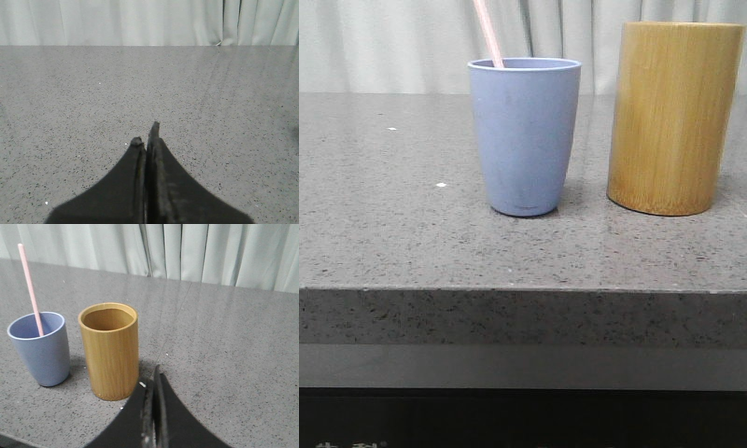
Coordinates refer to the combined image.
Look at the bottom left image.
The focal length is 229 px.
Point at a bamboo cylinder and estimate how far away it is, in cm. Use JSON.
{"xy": [110, 352], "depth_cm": 30.7}
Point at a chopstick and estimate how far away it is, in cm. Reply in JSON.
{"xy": [30, 289], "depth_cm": 36.5}
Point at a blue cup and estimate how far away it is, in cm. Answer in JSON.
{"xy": [39, 350], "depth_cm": 32.8}
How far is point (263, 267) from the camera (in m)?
0.70
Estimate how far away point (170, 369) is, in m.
0.42
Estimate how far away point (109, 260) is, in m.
0.84
